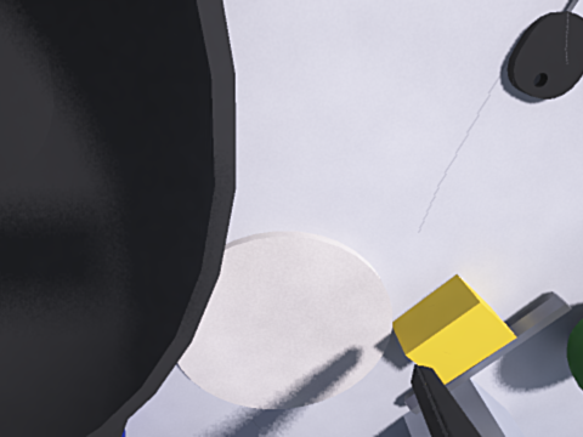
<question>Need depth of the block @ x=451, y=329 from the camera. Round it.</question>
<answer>It's 14 cm away.</answer>
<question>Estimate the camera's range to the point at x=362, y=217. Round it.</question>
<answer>Maybe 13 cm.</answer>
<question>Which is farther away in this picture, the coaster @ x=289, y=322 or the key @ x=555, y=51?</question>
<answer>The coaster is deeper.</answer>
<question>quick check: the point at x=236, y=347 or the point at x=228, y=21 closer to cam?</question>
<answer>Looks like the point at x=228, y=21.</answer>
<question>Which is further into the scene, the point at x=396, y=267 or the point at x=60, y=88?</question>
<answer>I think the point at x=396, y=267.</answer>
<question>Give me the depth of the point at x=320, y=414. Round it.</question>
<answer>That's 18 cm.</answer>
